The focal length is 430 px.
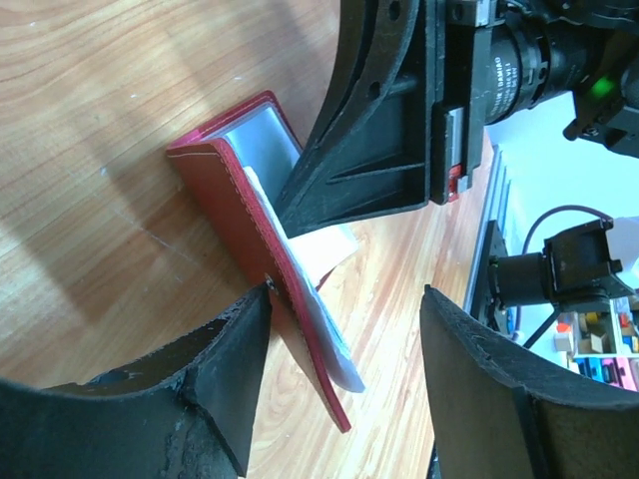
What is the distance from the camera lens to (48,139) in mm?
146

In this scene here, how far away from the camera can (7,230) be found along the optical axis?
0.132 m

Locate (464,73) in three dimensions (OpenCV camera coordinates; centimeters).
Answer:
(6.5, -7.4, 18.7)

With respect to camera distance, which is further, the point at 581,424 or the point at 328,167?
the point at 328,167

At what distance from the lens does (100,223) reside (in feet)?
0.507

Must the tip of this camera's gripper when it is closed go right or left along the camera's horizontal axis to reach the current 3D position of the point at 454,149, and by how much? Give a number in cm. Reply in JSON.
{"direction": "right", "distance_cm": 5.5}

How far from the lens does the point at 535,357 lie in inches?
3.38

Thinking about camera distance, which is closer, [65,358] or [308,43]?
[65,358]

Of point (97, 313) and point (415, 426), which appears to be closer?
point (97, 313)

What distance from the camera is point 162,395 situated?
62mm

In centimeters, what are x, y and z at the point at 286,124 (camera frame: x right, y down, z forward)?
(-1.7, -6.2, 23.3)

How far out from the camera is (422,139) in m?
0.201

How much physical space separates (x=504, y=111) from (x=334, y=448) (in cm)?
20.3

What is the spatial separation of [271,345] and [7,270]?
0.113 m

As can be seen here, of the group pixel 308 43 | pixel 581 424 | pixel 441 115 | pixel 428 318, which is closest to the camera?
pixel 581 424

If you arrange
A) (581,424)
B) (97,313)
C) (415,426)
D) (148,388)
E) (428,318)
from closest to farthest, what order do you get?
(581,424) → (148,388) → (428,318) → (97,313) → (415,426)

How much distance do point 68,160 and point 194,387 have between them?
11.3 cm

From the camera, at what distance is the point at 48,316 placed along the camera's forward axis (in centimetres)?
13.6

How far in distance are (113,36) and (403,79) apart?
0.385 feet

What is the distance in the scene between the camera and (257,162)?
0.213 metres

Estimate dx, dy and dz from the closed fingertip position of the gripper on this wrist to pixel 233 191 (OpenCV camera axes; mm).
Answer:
(-39, -35, 1)

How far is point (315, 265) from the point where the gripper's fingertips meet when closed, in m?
0.093

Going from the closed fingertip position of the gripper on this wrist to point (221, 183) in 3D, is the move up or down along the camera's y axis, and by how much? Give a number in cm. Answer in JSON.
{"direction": "up", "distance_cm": 3.9}

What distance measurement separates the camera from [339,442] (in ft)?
0.785

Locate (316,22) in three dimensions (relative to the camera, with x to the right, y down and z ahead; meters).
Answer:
(-0.002, -0.148, 0.295)

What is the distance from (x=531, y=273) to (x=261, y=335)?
1.432 ft

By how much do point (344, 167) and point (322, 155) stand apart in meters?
0.013
